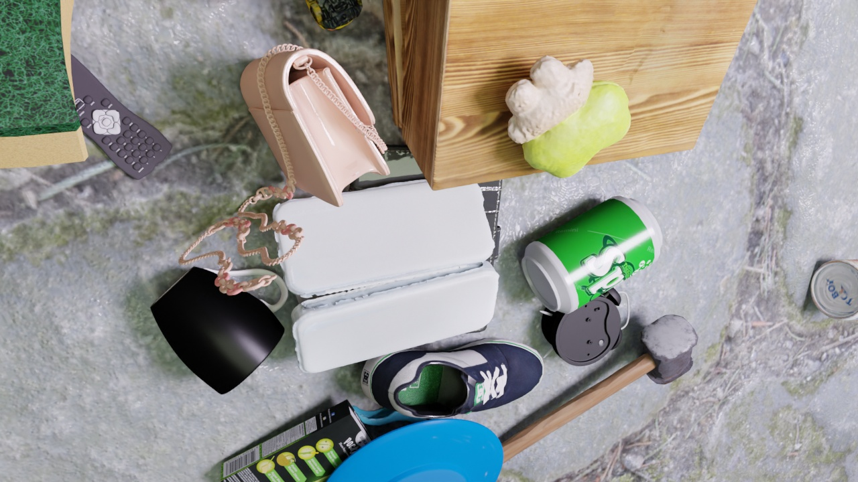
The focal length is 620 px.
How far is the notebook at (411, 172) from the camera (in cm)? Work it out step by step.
Endpoints: (350, 184), (498, 258)
Real size ≈ 17.4 cm
Size in the image = sqrt((498 - 350)^2 + (258 - 184)^2) = 165 px
Depth = focal length * real size / size in the image = 620 * 17.4 / 165 = 65.4 cm
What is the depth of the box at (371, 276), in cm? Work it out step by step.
Endpoints: (284, 279), (495, 245)
Real size ≈ 20.5 cm
Size in the image = sqrt((495 - 284)^2 + (279 - 245)^2) = 214 px
Depth = focal length * real size / size in the image = 620 * 20.5 / 214 = 59.4 cm
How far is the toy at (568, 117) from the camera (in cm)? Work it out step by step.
Endpoints: (525, 159), (622, 87)
Real size ≈ 9.4 cm
Size in the image = sqrt((622 - 525)^2 + (159 - 87)^2) = 121 px
Depth = focal length * real size / size in the image = 620 * 9.4 / 121 = 48.2 cm
